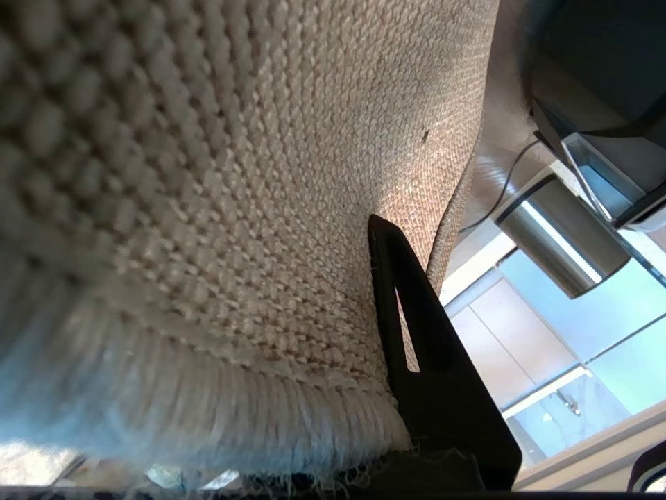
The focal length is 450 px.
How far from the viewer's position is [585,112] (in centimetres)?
45.1

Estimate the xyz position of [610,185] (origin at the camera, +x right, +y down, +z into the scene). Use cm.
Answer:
(33.4, -7.8, 55.1)

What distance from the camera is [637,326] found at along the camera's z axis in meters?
2.230

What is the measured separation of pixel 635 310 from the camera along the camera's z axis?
7.309 ft

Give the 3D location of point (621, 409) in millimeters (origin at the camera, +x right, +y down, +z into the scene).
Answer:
(1466, 810, 2304)

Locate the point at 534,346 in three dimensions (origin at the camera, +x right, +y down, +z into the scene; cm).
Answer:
(107.6, 51.4, 242.4)

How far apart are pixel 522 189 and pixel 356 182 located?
3.850 feet

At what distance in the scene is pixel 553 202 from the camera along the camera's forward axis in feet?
3.876

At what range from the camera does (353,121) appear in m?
0.103

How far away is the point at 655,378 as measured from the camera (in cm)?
221.5

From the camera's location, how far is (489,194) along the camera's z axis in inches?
41.00

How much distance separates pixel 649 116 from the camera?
369mm

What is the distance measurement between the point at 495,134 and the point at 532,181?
49.9cm

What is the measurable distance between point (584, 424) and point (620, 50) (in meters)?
2.512

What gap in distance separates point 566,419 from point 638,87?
8.172 ft

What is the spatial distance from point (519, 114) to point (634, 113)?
31.9 centimetres

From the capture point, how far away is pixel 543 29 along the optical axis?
0.465 metres

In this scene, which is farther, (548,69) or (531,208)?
(531,208)

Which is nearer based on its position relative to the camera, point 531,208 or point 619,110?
point 619,110

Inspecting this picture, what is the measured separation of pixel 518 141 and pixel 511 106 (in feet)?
0.567
